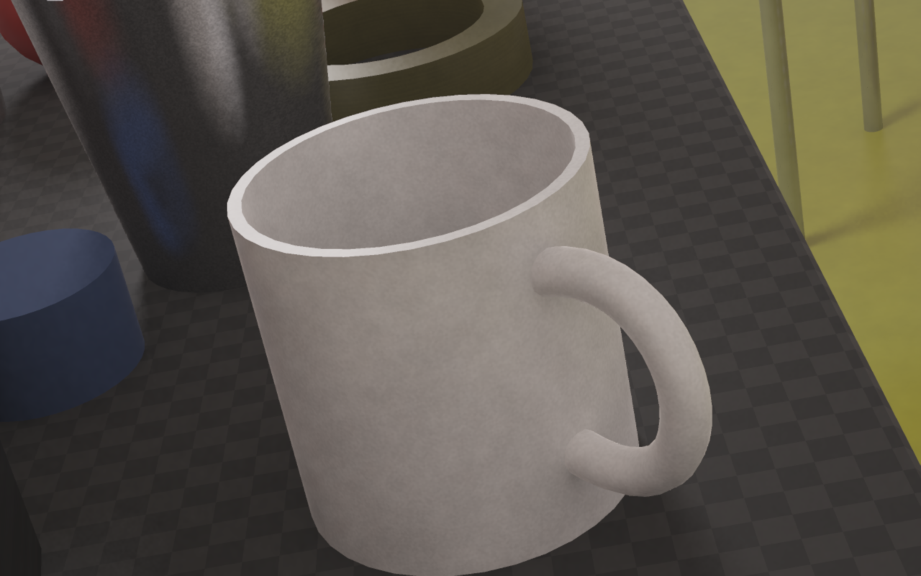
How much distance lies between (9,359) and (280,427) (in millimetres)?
78

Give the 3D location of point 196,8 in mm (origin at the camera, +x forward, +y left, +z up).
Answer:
(436, 70, 74)

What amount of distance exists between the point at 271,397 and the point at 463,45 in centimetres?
18.7

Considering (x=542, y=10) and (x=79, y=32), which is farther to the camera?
(x=542, y=10)

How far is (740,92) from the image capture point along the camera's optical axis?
269.4 centimetres

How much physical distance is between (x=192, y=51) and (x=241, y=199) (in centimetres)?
11.0

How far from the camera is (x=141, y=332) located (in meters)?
0.466

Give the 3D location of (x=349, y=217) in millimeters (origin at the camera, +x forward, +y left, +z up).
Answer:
(383, 26, 16)

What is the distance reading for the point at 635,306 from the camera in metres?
0.304

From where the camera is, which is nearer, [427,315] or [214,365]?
[427,315]

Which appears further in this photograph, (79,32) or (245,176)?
(79,32)

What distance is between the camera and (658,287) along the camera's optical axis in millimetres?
440

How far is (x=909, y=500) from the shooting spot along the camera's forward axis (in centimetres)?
34.0

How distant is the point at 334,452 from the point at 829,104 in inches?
92.39

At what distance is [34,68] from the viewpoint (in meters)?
0.716

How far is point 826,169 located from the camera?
2.384 metres

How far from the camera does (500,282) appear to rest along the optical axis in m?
0.318
